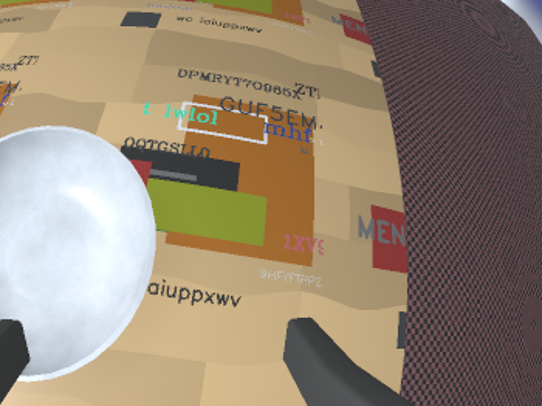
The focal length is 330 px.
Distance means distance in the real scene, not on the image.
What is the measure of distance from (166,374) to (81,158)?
148 mm

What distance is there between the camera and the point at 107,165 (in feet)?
0.599

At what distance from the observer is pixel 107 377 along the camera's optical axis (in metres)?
0.158

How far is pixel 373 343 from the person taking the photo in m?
0.216

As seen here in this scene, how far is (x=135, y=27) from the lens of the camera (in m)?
0.276

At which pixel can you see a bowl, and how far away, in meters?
[41, 247], 0.172 meters

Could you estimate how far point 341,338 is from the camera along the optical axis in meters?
0.211

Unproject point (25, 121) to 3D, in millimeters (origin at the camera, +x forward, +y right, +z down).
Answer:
(207, -192, -75)

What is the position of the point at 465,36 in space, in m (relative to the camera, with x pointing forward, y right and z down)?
(2.125, 1.624, -1.345)

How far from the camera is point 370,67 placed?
0.337 m

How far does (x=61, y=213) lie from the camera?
0.606 ft

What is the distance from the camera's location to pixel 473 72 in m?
1.873

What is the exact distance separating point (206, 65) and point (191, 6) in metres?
0.100
